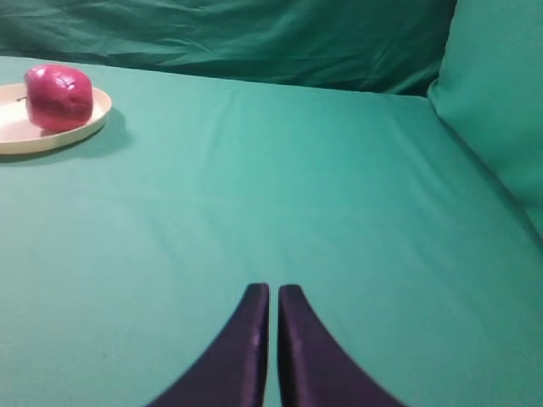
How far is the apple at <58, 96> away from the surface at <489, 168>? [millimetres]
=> 500 millimetres
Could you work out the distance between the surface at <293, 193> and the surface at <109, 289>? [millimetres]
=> 201 millimetres
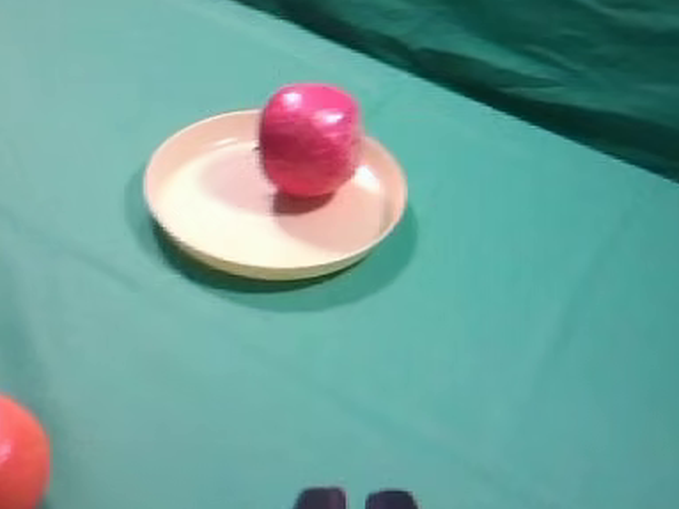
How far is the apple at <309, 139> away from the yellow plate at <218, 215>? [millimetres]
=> 90 millimetres
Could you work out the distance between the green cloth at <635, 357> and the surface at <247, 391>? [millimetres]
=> 253 millimetres
